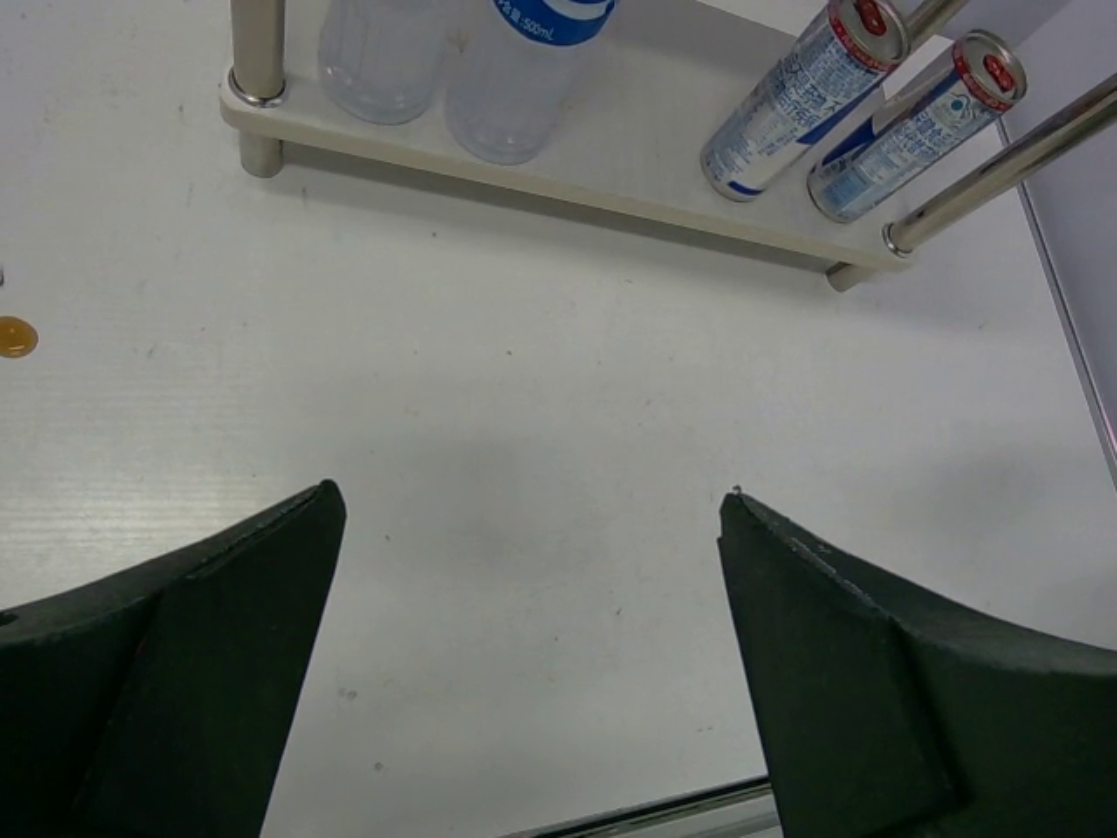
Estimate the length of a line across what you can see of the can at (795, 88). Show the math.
Actual size ≈ 5.1 cm
Opposite edges: (773, 66), (834, 127)
Size in the image = sqrt((834 - 773)^2 + (127 - 66)^2) = 86 px
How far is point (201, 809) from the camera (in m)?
0.092
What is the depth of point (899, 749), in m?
0.072
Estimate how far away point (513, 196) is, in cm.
49.0
